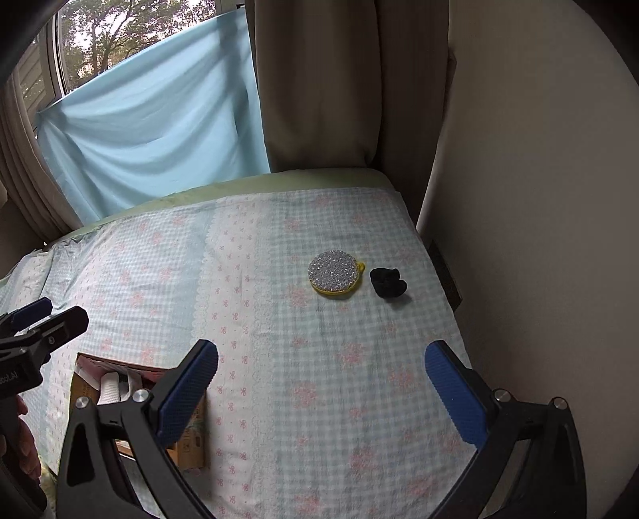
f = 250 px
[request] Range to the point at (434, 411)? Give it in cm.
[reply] 32.1 cm.
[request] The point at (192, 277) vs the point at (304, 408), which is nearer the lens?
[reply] The point at (304, 408).
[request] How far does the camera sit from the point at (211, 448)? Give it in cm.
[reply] 30.3 cm.
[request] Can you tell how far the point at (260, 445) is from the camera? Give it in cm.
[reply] 31.2 cm.
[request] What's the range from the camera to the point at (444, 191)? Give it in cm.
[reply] 65.2 cm.
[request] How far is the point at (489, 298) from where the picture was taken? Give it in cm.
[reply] 49.6 cm.
